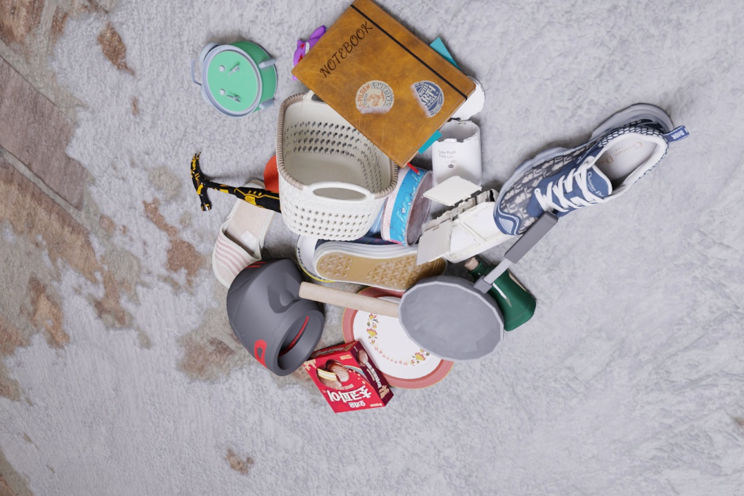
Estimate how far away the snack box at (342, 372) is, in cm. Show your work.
Edges: (327, 347), (369, 408)
Actual span across the view: about 15.1 cm
Span in pixels = sqrt((369 - 327)^2 + (408 - 347)^2) = 74 px
Focal length: about 630 px
Distance = focal length * actual span / span in pixels = 630 * 15.1 / 74 = 128.6 cm
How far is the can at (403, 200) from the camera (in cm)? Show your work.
Edges: (419, 169), (395, 243)
Actual span across the view: about 12.5 cm
Span in pixels = sqrt((419 - 395)^2 + (243 - 169)^2) = 78 px
Distance = focal length * actual span / span in pixels = 630 * 12.5 / 78 = 101.0 cm
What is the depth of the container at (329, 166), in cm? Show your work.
Edges: (311, 91), (311, 237)
Actual span across the view: about 22.9 cm
Span in pixels = 237 - 91 = 146 px
Distance = focal length * actual span / span in pixels = 630 * 22.9 / 146 = 98.8 cm
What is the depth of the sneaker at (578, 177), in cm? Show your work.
Edges: (496, 225), (683, 126)
Actual span across the view: about 29.0 cm
Span in pixels = sqrt((683 - 496)^2 + (225 - 126)^2) = 212 px
Distance = focal length * actual span / span in pixels = 630 * 29.0 / 212 = 86.2 cm
